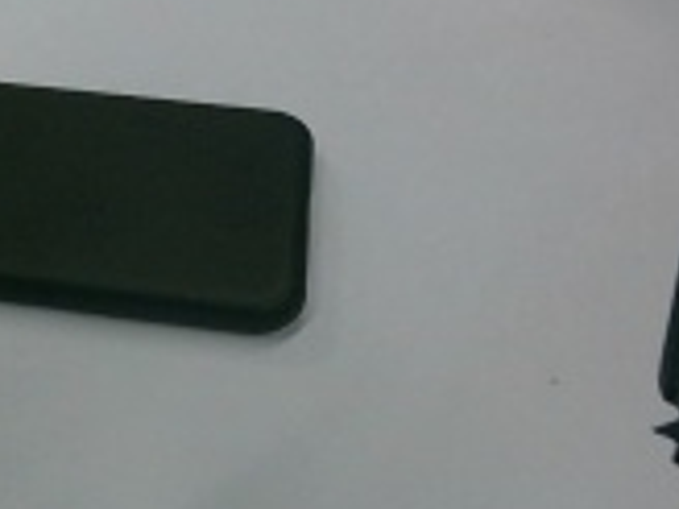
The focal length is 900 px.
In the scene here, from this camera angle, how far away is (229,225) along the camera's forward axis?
23.8cm

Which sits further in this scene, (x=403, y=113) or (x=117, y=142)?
(x=403, y=113)

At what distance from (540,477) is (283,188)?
0.315ft

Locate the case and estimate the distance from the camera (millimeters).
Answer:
[76, 200], 234 millimeters

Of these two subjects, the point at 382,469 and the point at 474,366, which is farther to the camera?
the point at 474,366

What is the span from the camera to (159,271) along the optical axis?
223 mm

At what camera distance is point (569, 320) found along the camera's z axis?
0.247 metres

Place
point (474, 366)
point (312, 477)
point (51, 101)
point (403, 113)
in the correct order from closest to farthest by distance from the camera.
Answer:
point (312, 477) → point (474, 366) → point (51, 101) → point (403, 113)

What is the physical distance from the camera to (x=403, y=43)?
32.1cm

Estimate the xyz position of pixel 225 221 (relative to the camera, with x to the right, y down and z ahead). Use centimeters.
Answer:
(-3.1, -0.9, 23.9)

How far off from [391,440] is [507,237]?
7.7 cm

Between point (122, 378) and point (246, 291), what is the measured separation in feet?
0.123

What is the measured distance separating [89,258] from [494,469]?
107 mm

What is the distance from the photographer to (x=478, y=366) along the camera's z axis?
233mm

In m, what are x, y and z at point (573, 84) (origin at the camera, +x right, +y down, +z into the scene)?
(0.077, -0.058, 0.318)

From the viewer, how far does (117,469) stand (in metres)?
0.196

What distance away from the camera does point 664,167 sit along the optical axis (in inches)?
11.60

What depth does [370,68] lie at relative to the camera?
1.011ft
